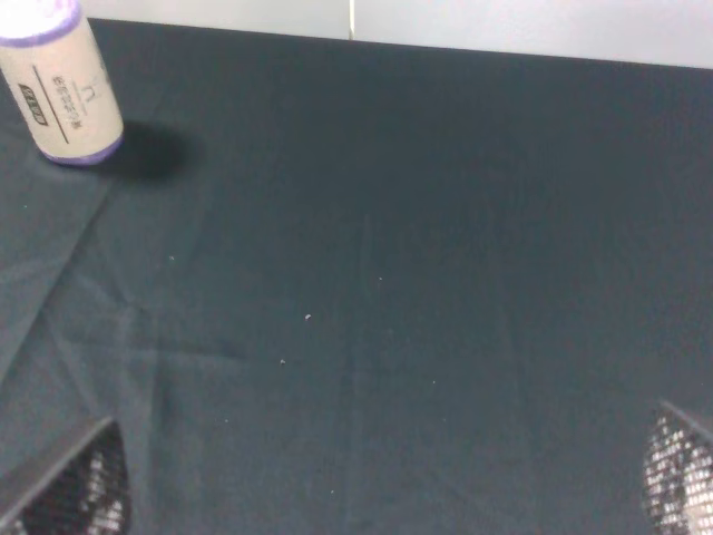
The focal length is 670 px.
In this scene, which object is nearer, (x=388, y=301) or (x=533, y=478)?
(x=533, y=478)

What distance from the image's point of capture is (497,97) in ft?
1.944

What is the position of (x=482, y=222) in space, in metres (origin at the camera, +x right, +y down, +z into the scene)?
(0.095, -0.036, 0.492)

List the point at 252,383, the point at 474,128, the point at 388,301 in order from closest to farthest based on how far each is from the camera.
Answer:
the point at 252,383 < the point at 388,301 < the point at 474,128

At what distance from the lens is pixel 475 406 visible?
0.395m

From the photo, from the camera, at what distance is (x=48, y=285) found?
445 millimetres

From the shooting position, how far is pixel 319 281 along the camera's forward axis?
0.454 meters

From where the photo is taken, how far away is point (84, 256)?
18.20 inches

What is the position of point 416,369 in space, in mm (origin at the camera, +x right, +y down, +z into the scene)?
(38, 60, 411)

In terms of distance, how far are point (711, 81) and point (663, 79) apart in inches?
1.68

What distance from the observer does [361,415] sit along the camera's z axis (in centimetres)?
39.0

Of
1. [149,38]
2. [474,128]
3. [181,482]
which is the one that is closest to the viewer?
[181,482]

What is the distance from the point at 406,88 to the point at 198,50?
0.198 metres

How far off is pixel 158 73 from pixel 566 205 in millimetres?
371

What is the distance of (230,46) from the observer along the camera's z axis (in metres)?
0.637

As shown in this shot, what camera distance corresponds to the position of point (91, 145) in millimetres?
509

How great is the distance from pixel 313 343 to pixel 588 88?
1.189 feet

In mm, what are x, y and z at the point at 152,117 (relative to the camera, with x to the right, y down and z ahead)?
(-168, -128, 563)

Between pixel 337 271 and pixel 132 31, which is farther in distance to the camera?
pixel 132 31

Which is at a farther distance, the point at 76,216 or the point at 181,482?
the point at 76,216

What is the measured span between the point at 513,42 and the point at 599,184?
18.9cm

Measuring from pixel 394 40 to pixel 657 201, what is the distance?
0.288 m

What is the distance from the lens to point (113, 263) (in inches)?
18.08
